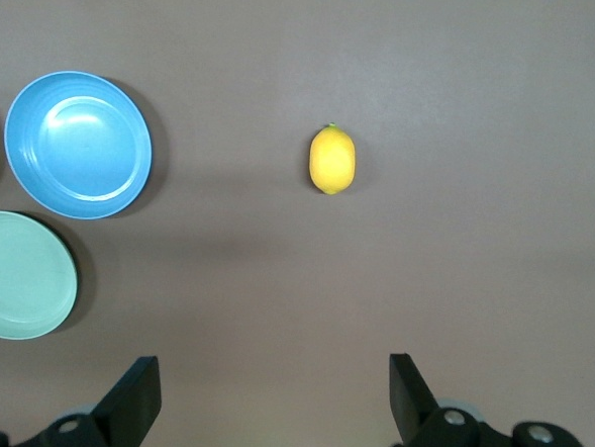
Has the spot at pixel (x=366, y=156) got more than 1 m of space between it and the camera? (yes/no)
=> no
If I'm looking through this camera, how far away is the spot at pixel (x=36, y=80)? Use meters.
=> Roughly 0.515 m from the viewpoint.
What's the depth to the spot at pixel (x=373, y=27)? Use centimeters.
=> The camera is 51.3 cm from the spot at pixel (x=373, y=27).
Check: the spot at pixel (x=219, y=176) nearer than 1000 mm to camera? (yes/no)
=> yes
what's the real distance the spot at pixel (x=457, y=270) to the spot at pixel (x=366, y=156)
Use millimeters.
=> That's roughly 221 mm.
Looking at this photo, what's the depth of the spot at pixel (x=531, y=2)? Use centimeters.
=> The depth is 50.1 cm.
